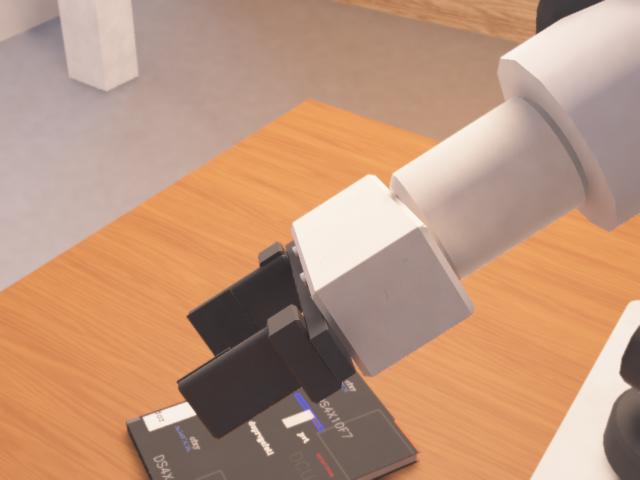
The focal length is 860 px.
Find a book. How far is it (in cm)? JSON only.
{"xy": [279, 441], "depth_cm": 69.1}
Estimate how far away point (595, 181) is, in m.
0.266
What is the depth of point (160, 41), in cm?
317.6
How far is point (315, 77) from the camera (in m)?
2.963
